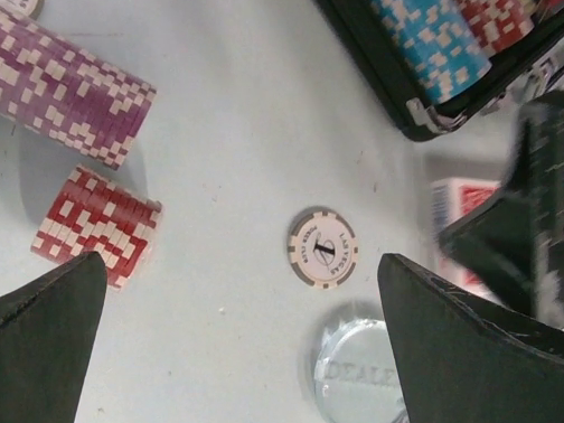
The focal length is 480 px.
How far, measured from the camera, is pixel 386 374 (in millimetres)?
261

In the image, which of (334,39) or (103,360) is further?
(334,39)

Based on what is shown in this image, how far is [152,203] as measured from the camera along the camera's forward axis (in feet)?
0.629

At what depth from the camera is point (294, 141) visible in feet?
0.840

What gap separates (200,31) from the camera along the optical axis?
0.240 meters

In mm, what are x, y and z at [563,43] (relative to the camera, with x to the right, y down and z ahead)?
(200, -120, 355)

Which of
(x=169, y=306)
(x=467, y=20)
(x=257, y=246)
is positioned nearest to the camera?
(x=169, y=306)

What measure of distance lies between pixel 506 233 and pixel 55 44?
20.4cm

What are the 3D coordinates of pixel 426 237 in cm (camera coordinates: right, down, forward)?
(8.4, 1.5, 28.7)

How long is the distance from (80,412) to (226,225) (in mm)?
105

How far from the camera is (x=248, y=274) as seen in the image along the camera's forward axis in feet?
0.781

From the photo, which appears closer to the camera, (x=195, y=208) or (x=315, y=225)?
(x=195, y=208)

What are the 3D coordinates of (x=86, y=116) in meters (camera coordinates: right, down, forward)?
(-0.074, -0.036, 0.177)

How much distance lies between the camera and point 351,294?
0.858 feet

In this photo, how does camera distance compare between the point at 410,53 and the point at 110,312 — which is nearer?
the point at 110,312

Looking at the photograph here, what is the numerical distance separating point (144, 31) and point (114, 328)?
0.461ft

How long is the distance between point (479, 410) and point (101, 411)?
16.8 centimetres

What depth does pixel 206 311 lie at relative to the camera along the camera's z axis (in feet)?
0.744

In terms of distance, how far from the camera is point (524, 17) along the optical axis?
0.882 ft

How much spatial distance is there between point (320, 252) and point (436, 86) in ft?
0.343

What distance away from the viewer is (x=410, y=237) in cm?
28.2

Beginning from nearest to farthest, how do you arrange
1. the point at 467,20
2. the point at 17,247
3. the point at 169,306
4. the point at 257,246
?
1. the point at 17,247
2. the point at 169,306
3. the point at 257,246
4. the point at 467,20

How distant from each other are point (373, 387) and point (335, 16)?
0.197 metres
